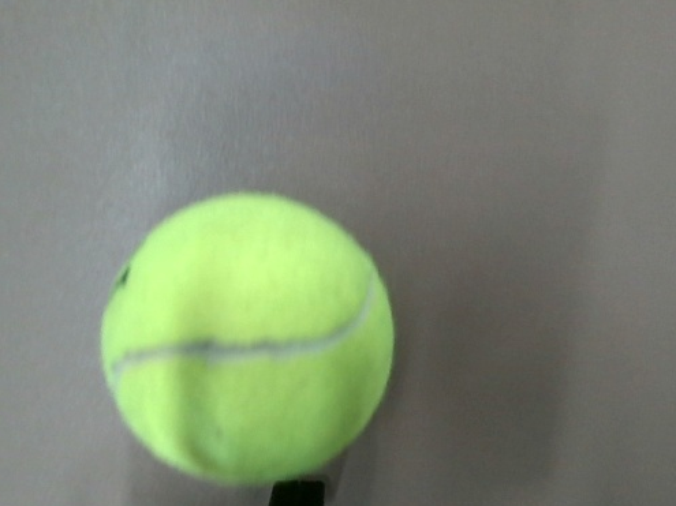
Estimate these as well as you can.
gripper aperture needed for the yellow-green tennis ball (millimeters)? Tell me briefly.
Around 61 millimetres across.
